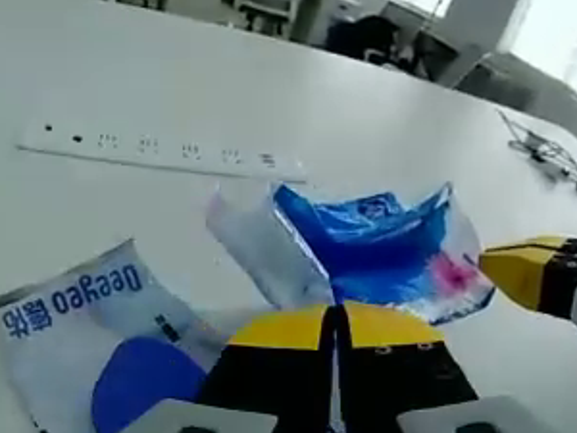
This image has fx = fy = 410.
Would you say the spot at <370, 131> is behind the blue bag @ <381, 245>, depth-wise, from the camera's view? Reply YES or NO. YES
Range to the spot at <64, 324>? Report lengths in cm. Depth: 19.2 centimetres.
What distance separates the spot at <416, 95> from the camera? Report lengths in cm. Close to 91.5 centimetres.
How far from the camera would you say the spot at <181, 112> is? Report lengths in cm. Estimated at 44.8 centimetres.
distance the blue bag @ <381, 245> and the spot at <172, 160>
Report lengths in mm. About 254 millimetres, straight-line.
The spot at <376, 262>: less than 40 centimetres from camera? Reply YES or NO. YES
